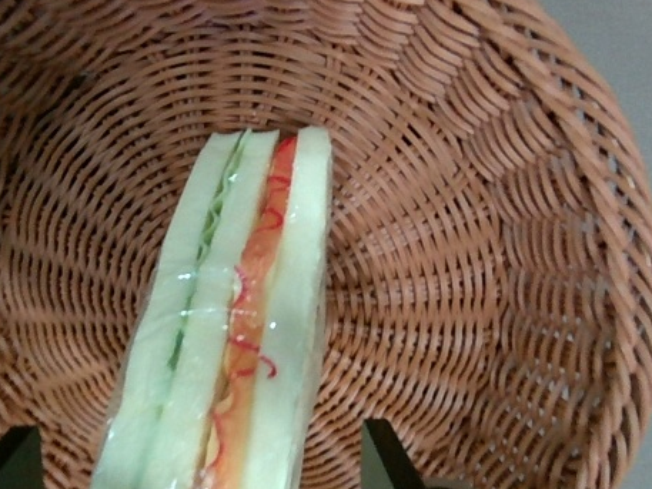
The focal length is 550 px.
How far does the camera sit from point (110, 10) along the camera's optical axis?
19.0 cm

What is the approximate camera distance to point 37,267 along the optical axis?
23.2cm

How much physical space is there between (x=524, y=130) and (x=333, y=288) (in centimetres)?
9.3

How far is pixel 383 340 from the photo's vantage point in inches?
9.09

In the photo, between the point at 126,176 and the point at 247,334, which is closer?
the point at 247,334

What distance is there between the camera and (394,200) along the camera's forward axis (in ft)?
0.71

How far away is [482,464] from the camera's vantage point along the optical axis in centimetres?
23.0

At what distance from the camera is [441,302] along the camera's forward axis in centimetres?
22.9

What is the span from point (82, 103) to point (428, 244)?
0.15 meters

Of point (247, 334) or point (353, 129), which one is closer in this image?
point (247, 334)

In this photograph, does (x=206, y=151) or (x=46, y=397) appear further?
(x=46, y=397)

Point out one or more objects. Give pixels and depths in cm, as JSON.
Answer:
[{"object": "basket", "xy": [492, 244], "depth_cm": 22.3}, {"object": "sandwich", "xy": [230, 361], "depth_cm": 15.3}]

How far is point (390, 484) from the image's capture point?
11.9 centimetres

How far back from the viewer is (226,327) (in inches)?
6.18

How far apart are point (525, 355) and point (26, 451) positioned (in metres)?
0.18

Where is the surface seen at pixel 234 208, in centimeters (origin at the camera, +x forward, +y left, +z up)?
(17.8, 3.0, 1.2)

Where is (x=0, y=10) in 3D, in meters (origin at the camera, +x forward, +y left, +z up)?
(0.174, 0.108, 0.078)

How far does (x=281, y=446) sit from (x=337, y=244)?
0.309ft
